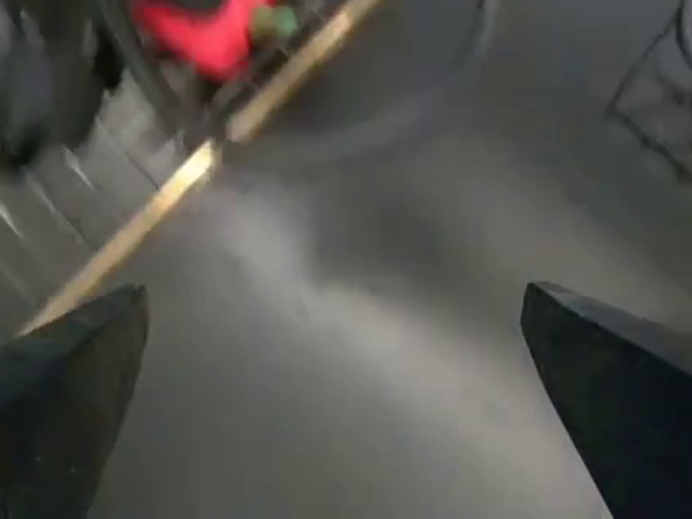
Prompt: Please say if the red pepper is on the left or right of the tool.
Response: Left

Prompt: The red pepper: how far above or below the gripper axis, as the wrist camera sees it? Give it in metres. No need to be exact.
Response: 0.05 metres up

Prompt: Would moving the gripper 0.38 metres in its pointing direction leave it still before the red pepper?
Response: No

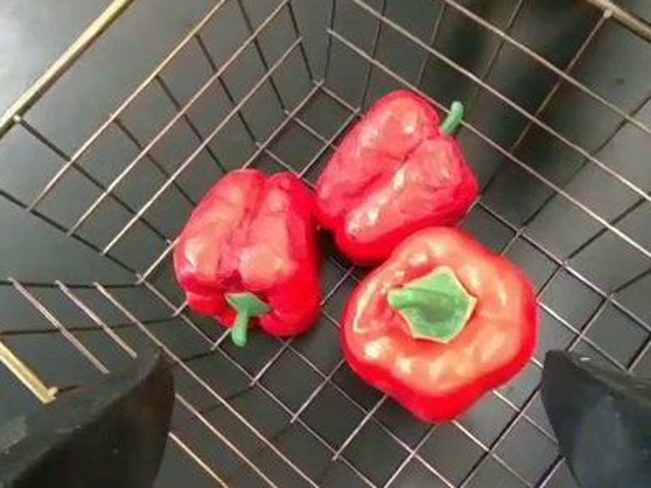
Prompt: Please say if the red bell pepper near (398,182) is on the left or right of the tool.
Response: Right

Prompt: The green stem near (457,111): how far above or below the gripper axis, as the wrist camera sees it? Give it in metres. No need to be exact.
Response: 0.04 metres up

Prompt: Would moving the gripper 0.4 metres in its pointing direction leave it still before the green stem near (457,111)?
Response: No

